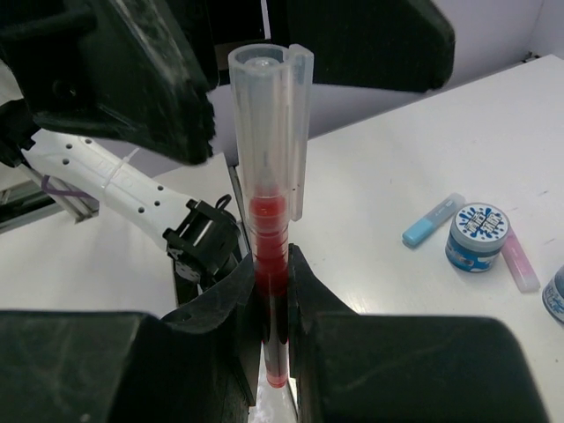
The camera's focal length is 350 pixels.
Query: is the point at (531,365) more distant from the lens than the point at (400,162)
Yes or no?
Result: no
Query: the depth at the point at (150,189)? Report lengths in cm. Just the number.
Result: 41.0
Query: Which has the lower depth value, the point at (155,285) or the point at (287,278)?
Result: point at (287,278)
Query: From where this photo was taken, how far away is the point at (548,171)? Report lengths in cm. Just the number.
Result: 53.2
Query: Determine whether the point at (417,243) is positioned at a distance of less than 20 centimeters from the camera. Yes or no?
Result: no
